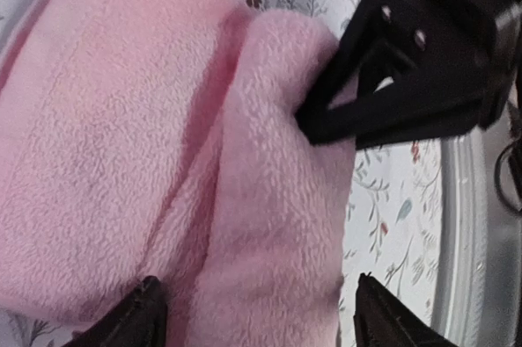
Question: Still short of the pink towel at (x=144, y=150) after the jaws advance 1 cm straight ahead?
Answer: Yes.

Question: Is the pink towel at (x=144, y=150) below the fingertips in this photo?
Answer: No.

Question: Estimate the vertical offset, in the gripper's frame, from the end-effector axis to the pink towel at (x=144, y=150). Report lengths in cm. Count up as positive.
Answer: 4.1

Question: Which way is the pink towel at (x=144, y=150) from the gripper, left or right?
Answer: left

